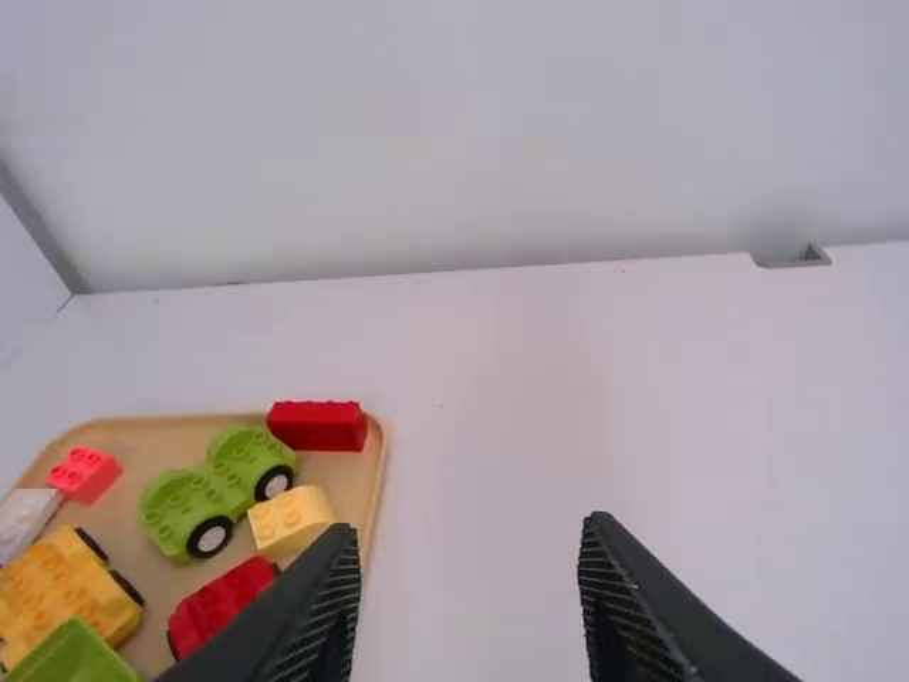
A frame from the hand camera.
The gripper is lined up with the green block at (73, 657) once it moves 20cm to the left and 19cm down.
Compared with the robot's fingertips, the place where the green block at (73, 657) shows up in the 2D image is lower.
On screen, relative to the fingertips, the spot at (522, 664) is lower.
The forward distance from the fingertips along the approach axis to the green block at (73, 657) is 11cm.
